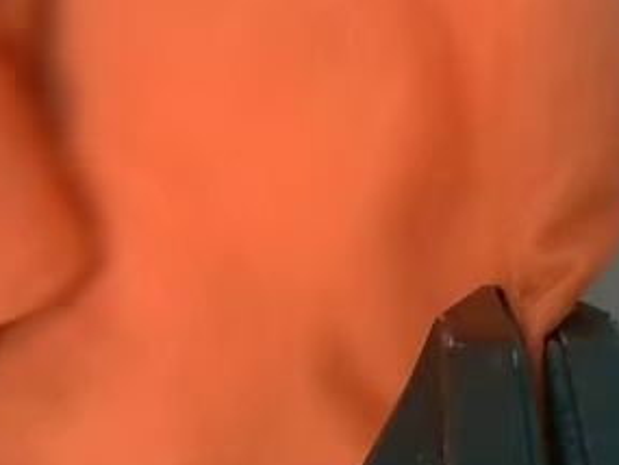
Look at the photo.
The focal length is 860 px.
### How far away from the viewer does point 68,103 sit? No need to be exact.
around 14 cm

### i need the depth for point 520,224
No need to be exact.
around 8 cm

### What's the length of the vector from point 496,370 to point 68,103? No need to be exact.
around 10 cm

